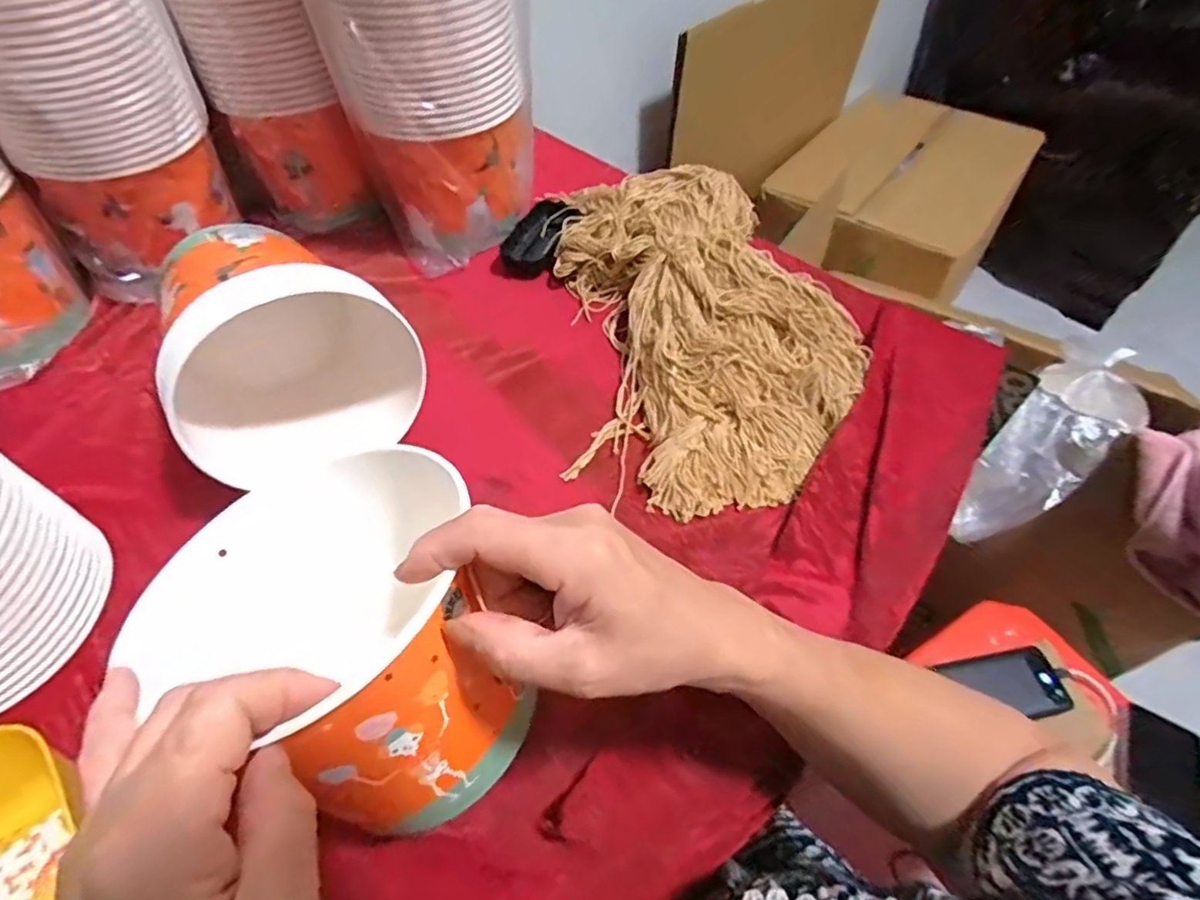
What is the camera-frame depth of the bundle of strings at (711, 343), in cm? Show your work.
Edges: (687, 164), (685, 523)
Actual span parallel to the image plane ~ 32.4 cm
Apparent span = sqrt((687 - 685)**2 + (523 - 164)**2) = 359 px
Focal length ~ 610 px
Distance = focal length * actual span / apparent span = 610 * 32.4 / 359 = 55.1 cm
